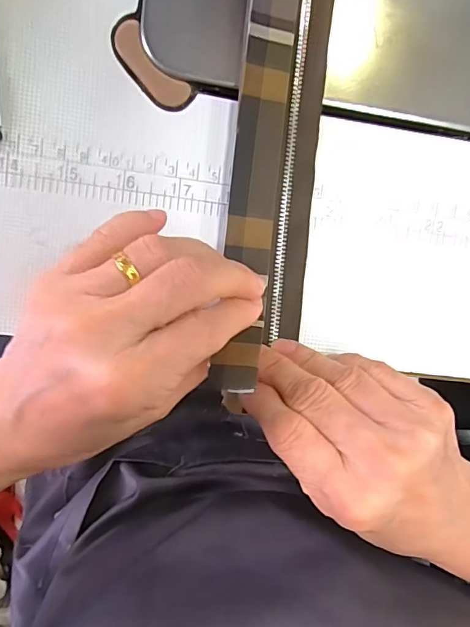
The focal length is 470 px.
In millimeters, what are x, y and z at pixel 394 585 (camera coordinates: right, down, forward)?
(74, 127, 205)

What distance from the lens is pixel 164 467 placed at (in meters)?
0.35

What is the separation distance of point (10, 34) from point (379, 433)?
23.1 centimetres

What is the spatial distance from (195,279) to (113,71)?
0.12 meters

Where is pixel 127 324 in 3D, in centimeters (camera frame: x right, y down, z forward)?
(-3.6, 0.4, 16.2)

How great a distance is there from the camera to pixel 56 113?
0.741 ft

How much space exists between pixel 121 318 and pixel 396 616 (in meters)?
0.17

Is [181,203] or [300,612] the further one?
[181,203]

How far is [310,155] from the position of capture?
9.15 inches

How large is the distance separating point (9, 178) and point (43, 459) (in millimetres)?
127

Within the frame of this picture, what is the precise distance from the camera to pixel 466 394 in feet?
3.77

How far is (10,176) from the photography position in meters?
0.22

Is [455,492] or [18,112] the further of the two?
[18,112]

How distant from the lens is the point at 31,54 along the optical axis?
8.84 inches

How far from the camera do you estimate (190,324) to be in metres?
0.17

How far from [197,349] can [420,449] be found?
0.09m

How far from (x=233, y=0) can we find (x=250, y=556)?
0.26 metres

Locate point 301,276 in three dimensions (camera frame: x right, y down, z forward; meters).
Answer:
(0.033, -0.017, 0.233)

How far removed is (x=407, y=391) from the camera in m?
0.19

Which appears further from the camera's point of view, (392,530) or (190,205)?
(190,205)

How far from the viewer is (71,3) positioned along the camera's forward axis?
0.23m
